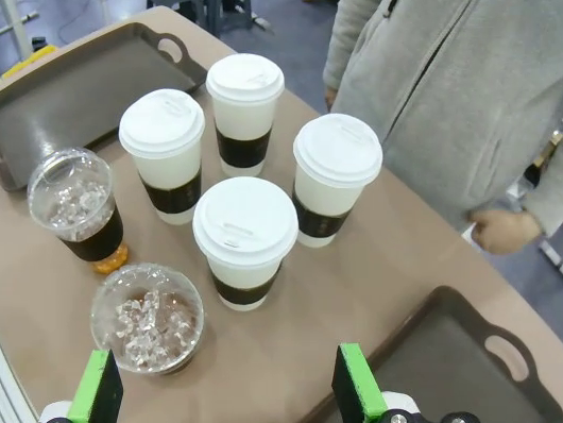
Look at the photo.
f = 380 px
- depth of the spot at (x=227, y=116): 44.0 cm.
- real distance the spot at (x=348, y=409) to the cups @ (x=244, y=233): 20.5 cm.
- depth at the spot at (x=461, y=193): 58.5 cm.
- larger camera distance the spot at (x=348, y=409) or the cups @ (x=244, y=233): The cups @ (x=244, y=233).
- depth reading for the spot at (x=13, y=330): 38.9 cm.
